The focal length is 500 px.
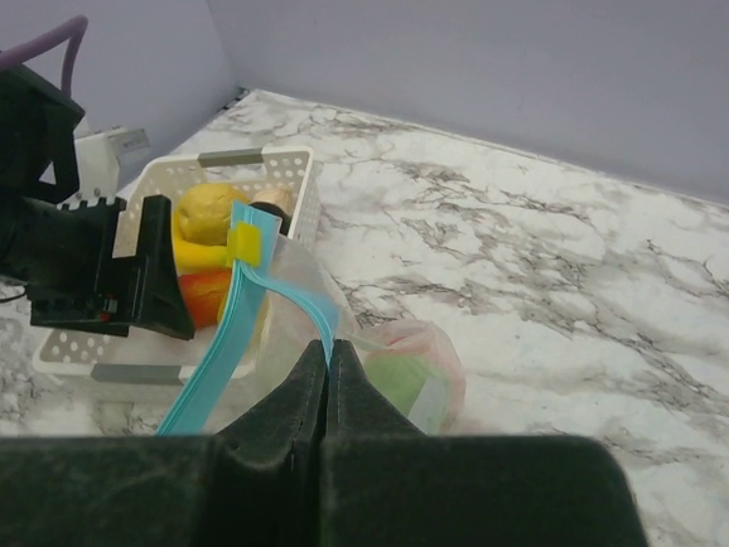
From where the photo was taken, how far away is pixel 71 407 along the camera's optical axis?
1.552 feet

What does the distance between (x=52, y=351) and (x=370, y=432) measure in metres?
0.444

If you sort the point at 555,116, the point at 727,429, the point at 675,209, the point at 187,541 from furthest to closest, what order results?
the point at 555,116 > the point at 675,209 > the point at 727,429 > the point at 187,541

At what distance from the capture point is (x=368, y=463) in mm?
34

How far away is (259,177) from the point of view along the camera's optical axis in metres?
0.597

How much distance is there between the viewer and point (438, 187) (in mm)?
609

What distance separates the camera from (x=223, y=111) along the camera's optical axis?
2.768 feet

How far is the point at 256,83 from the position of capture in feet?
2.794

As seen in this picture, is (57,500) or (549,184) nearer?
(57,500)

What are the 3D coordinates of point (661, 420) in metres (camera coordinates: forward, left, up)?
(0.387, -0.233, -0.115)

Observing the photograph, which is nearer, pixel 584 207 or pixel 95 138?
pixel 95 138

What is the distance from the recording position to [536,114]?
0.596 m

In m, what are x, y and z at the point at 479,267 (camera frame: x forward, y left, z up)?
(0.516, -0.119, 0.006)

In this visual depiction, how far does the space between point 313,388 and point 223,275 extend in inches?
16.37

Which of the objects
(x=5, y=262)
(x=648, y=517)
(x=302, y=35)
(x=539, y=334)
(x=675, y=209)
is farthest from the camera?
(x=302, y=35)

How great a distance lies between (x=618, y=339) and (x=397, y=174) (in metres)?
0.325

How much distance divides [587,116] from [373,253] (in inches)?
11.20

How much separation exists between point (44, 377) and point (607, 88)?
664 mm

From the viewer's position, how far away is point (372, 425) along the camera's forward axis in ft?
0.277

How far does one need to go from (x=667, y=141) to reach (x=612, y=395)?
11.50 inches

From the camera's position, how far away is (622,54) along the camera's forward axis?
49.5cm

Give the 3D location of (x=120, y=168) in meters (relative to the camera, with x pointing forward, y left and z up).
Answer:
(0.371, 0.185, 0.080)

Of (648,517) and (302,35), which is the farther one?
(302,35)
